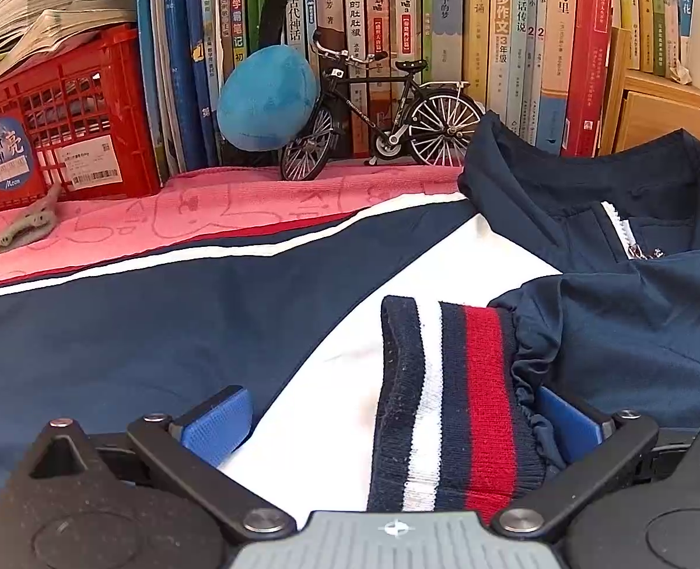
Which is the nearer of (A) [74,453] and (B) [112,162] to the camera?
(A) [74,453]

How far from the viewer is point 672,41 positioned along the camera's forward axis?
0.273m

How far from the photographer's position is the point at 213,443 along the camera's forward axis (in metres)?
0.109

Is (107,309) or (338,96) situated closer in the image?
(107,309)

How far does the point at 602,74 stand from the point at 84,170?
0.429 m

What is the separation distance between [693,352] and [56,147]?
0.458 metres

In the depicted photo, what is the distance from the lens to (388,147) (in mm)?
312

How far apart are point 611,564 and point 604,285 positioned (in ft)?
0.431

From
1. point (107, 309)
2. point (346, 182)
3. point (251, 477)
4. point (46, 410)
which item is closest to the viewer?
point (251, 477)

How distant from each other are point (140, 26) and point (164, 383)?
26.5 centimetres

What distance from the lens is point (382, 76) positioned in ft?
1.013

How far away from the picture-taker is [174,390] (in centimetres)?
14.7

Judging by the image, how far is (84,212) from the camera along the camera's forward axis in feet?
1.014

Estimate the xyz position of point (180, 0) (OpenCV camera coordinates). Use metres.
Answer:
(-0.131, -0.208, 0.255)

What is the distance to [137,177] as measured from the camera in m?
0.318

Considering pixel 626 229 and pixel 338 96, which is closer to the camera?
pixel 626 229

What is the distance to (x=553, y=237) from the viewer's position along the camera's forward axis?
20.2 centimetres

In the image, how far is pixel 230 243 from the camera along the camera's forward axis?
0.736 feet

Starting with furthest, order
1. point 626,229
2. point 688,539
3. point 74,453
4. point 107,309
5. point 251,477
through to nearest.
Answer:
1. point 626,229
2. point 107,309
3. point 251,477
4. point 74,453
5. point 688,539

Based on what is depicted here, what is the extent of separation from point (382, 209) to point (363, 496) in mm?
149

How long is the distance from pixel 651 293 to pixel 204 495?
0.171 metres

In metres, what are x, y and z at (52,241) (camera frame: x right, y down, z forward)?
(-0.229, -0.032, 0.275)

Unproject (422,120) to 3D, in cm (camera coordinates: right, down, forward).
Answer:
(5.2, -12.3, 30.7)
